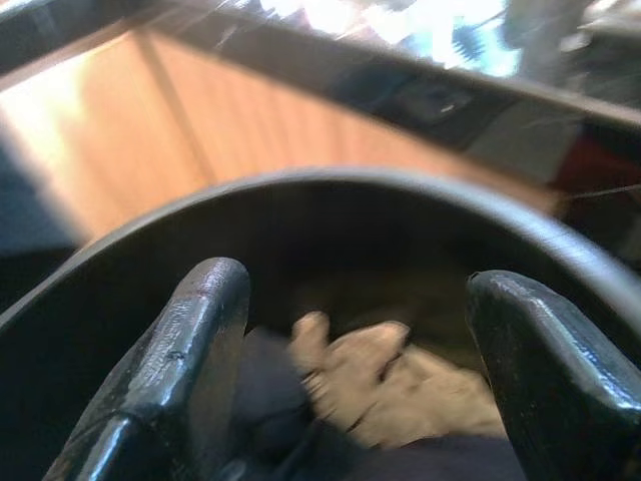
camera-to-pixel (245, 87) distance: 74 centimetres.
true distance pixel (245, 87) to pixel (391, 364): 60 centimetres.
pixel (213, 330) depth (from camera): 7 centimetres.
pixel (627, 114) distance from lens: 31 centimetres.
